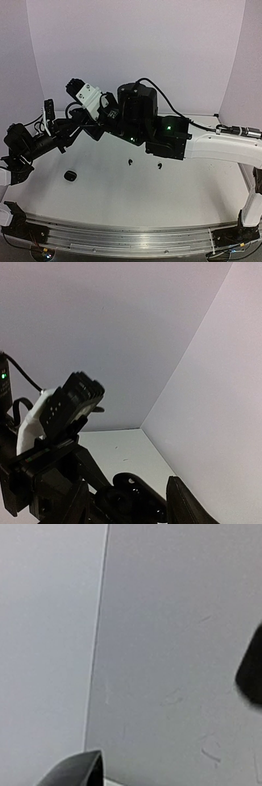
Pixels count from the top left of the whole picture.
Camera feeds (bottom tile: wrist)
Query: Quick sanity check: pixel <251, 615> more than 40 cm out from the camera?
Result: Yes
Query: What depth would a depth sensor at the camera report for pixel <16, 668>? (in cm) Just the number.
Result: 79.7
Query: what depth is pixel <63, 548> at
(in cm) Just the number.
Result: 85.2
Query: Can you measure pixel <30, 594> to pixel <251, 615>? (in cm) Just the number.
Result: 40.5
